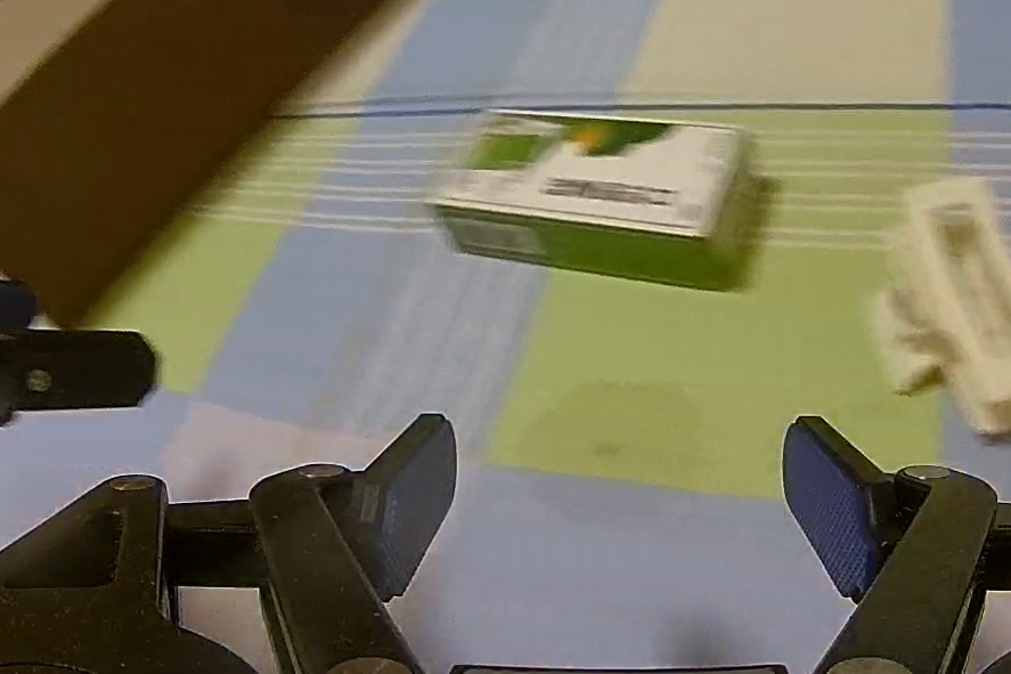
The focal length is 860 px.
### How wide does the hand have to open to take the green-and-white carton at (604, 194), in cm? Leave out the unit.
6

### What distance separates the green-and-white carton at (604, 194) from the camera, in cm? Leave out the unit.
30

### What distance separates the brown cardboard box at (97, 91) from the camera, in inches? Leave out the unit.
14

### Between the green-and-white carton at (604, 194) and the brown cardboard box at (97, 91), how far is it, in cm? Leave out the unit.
25

